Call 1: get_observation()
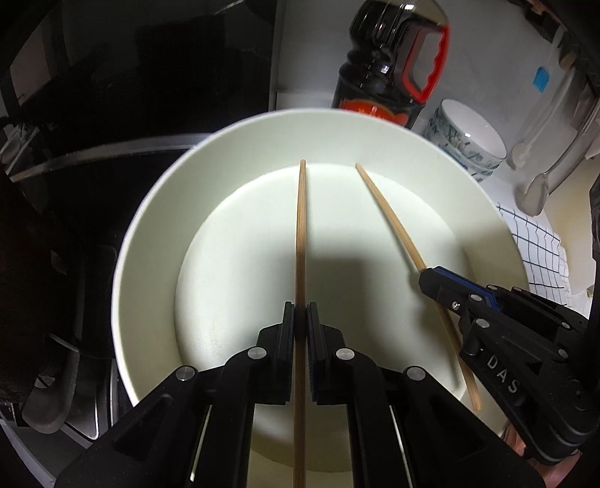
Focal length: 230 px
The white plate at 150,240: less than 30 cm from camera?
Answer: Yes.
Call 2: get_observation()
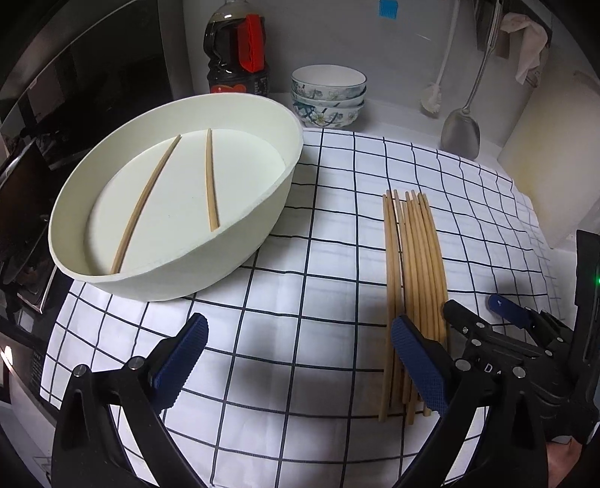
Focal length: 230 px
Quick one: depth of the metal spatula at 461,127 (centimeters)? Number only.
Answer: 28.8
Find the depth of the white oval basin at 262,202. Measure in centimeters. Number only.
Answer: 13.9
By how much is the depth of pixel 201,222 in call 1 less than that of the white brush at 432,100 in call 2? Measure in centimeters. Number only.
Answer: 15.1
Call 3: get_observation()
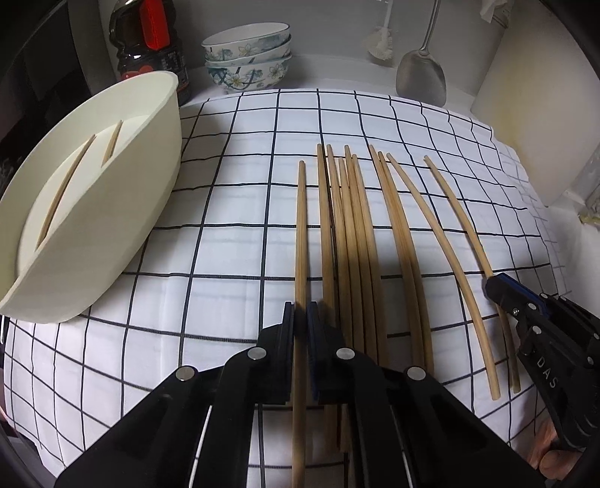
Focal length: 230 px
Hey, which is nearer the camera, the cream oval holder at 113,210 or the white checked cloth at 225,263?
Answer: cream oval holder
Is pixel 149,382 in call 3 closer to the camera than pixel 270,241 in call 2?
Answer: Yes.
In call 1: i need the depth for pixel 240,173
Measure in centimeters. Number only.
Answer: 17.6
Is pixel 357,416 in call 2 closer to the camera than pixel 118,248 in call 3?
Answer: No.
